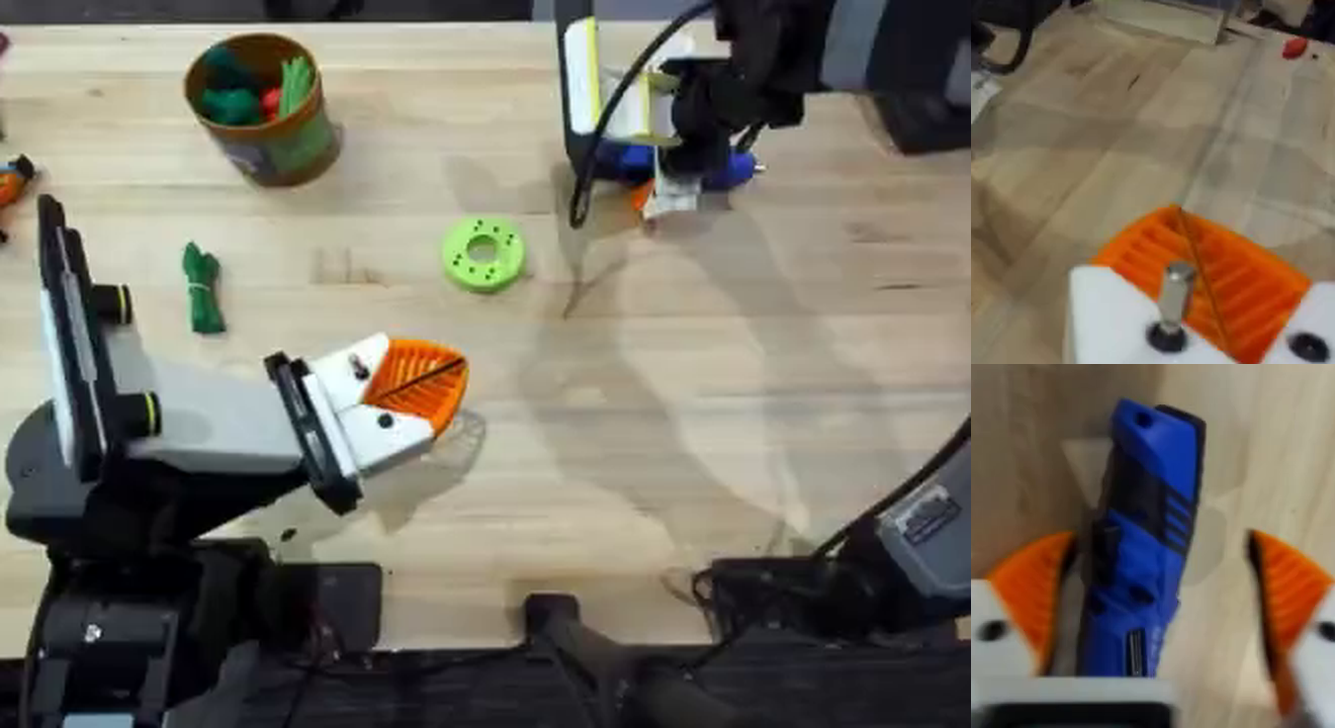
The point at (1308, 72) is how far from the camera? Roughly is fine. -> about 83 centimeters
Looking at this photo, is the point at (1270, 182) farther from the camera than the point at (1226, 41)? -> no
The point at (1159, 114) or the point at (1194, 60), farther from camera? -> the point at (1194, 60)
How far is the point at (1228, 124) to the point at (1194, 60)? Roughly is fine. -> about 18 centimeters
